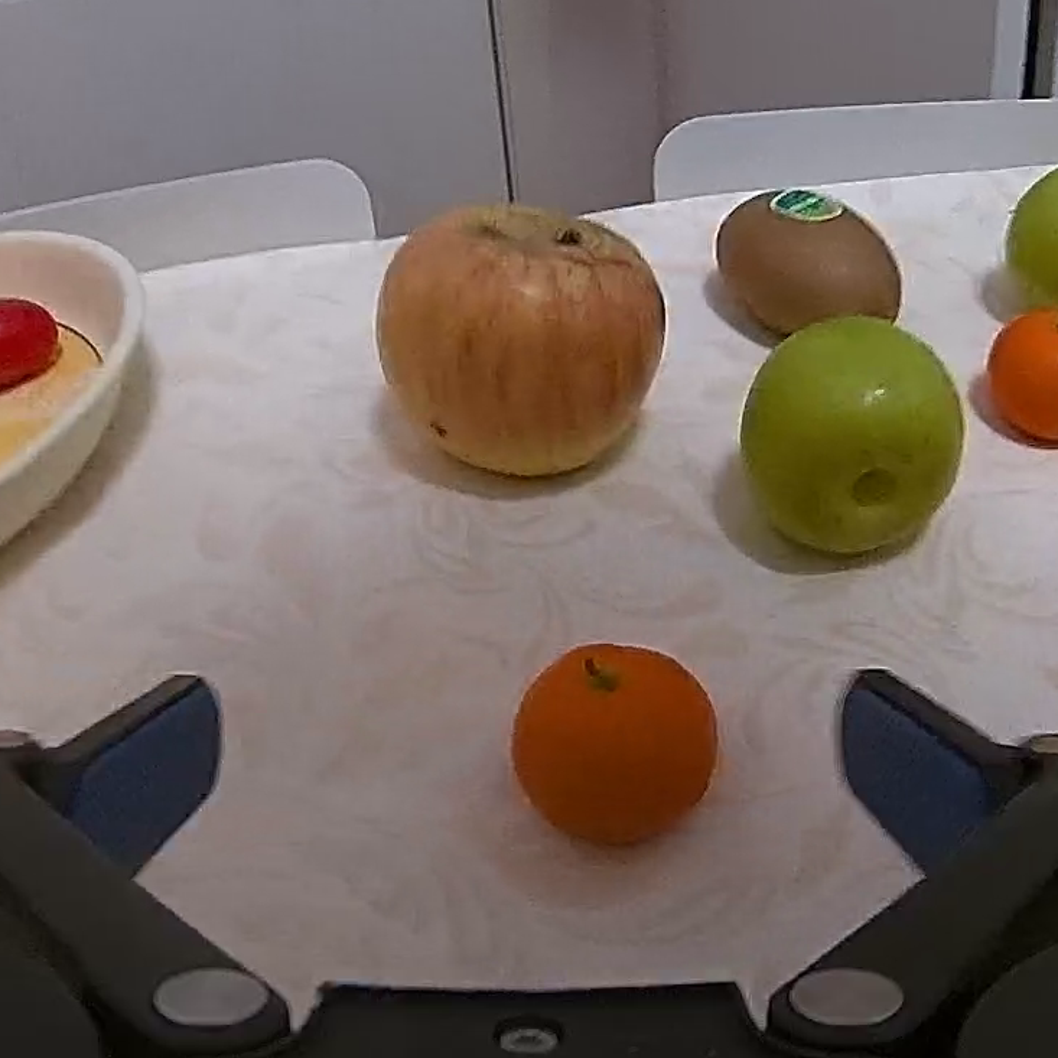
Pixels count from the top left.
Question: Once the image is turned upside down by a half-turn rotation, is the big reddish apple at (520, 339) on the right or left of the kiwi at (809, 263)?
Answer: right

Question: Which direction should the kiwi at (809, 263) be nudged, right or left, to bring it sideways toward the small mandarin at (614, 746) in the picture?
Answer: left

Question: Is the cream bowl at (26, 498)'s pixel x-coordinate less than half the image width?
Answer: yes

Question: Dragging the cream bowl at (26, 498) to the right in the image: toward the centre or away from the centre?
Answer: toward the centre

